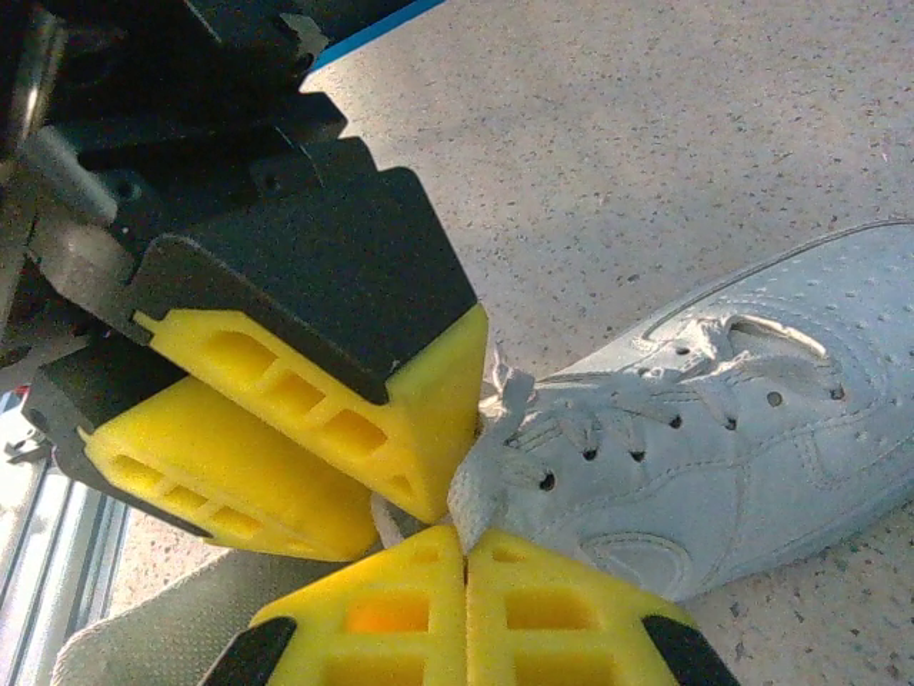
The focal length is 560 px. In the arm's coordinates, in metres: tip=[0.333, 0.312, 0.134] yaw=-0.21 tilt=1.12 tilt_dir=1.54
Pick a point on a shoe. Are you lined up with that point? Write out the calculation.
Shoe: at (734, 436)
Spot straight below the gripper: (596, 655)
Offset right in the image: about 0.052 m
Offset up in the image: about 0.038 m
Image right, in the arm's axes = (cos(yaw), sin(yaw)) = (cos(-0.21), sin(-0.21)) = (0.978, -0.208)
Image up, in the arm's axes = (-sin(yaw), cos(yaw)) = (0.208, 0.978)
Move = offset right * image right + offset up * image up = 0.052 * (0.978, -0.208) + 0.038 * (0.208, 0.978) = (0.059, 0.026) m
Goal = tip + move = (0.333, 0.312) + (0.059, 0.026) = (0.392, 0.338) m
Length of the move = sqrt(0.059^2 + 0.026^2) = 0.064 m
Lined up (within 0.02 m)? 0.064 >= 0.02, so no
